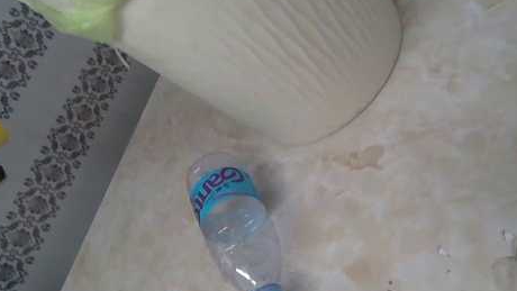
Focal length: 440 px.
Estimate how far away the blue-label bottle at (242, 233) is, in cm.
43.4
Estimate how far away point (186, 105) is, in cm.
71.5
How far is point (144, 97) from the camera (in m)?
0.871
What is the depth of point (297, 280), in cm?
43.3
